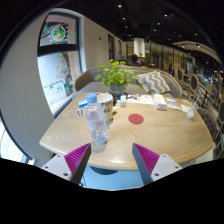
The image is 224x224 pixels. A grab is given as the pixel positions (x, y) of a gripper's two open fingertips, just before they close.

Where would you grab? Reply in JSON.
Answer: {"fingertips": [[83, 105], [101, 104]]}

